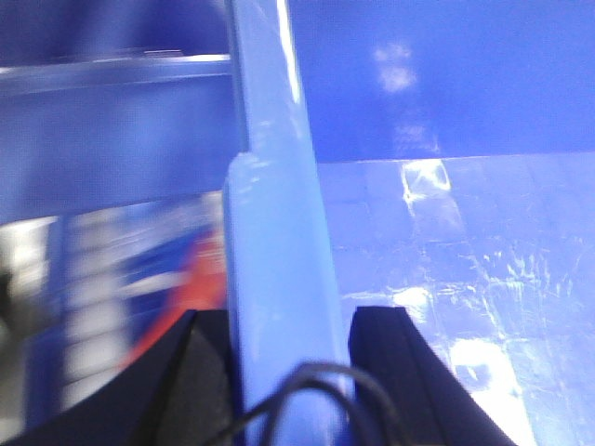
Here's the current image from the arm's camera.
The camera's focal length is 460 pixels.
Tell which is farther away: the spot at column 271, row 208 or the spot at column 112, row 286. I'd go with the spot at column 112, row 286.
Depth comparison between the spot at column 96, row 128 and the spot at column 310, row 321: which is farther? The spot at column 96, row 128 is more distant.
distance from camera to the spot at column 149, row 363? In cm, please. The depth is 8.7 centimeters.
